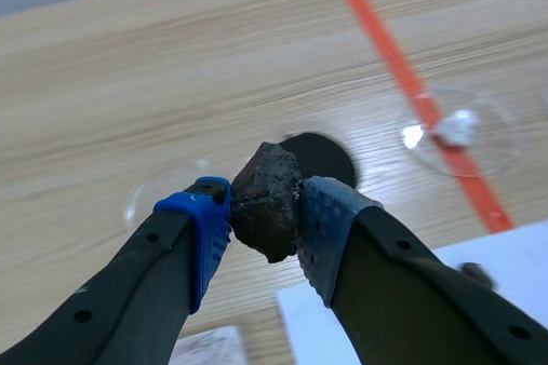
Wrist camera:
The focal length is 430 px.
Quick question, how long is the rough brown mineral chunk at (267, 187)? Answer in metres. Just the number.
Answer: 0.034
